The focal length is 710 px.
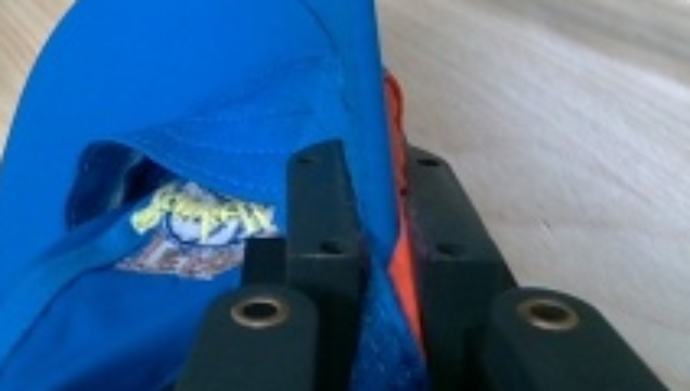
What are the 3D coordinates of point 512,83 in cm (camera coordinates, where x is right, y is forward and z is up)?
(4.7, 20.2, 3.2)

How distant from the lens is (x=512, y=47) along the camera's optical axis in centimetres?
20.7

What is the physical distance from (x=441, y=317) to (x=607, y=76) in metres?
0.133

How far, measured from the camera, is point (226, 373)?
64 millimetres

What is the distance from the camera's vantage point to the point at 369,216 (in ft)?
0.321

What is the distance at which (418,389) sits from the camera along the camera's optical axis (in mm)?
80

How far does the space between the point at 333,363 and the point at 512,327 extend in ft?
0.066

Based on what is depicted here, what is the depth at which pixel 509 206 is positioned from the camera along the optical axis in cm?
18.6

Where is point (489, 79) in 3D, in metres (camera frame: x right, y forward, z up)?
(0.041, 0.205, 0.033)

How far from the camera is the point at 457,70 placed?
8.30 inches

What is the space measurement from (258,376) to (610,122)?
149 mm

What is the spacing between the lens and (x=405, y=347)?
0.082 m

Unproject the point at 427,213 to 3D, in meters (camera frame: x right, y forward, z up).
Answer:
(0.011, 0.094, -0.002)

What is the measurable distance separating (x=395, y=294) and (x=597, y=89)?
0.127 m

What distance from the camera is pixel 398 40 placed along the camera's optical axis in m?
0.224

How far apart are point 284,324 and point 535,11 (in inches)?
6.52

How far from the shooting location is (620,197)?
0.580ft
